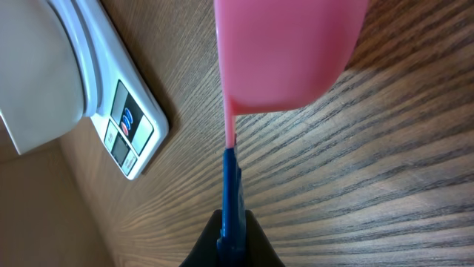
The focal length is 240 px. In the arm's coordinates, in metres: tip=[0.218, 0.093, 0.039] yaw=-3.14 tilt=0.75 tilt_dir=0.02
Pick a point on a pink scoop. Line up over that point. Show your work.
Pink scoop: pixel (286, 39)
Where the gripper would land: (301, 167)
Offset right in the picture ≈ 0.008 m, ignoring height (the point only appears left of the landing spot because of the viewpoint)
Offset up in the picture ≈ 0.066 m
Picture right, in the arm's axes = (cos(yaw), sin(yaw)) = (cos(-3.14), sin(-3.14)) = (-1.000, -0.002)
Picture up, in the arm's axes = (-sin(yaw), cos(yaw)) = (0.002, -1.000)
Move = offset right * picture right + offset up * picture up = 0.008 * (-1.000, -0.002) + 0.066 * (0.002, -1.000) = (-0.008, -0.066) m
Goal = tip + move = (0.218, 0.093) + (-0.008, -0.066) = (0.210, 0.027) m
Distance to move = sqrt((-0.008)^2 + (-0.066)^2) = 0.066 m
Already lined up (within 0.02 m)? 0.066 >= 0.02, so no
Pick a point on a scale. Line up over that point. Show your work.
Scale: pixel (124, 111)
Where the gripper would land: (301, 167)
Offset right in the picture ≈ -0.176 m
Offset up in the picture ≈ -0.008 m, ignoring height (the point only appears above the landing spot because of the viewpoint)
Picture right, in the arm's axes = (cos(yaw), sin(yaw)) = (cos(-3.14), sin(-3.14)) = (-1.000, -0.002)
Picture up, in the arm's axes = (-sin(yaw), cos(yaw)) = (0.002, -1.000)
Move = offset right * picture right + offset up * picture up = -0.176 * (-1.000, -0.002) + (-0.008) * (0.002, -1.000) = (0.176, 0.008) m
Goal = tip + move = (0.218, 0.093) + (0.176, 0.008) = (0.394, 0.101) m
Distance to move = sqrt(0.176^2 + 0.008^2) = 0.176 m
Already lined up (within 0.02 m)? 0.176 >= 0.02, so no
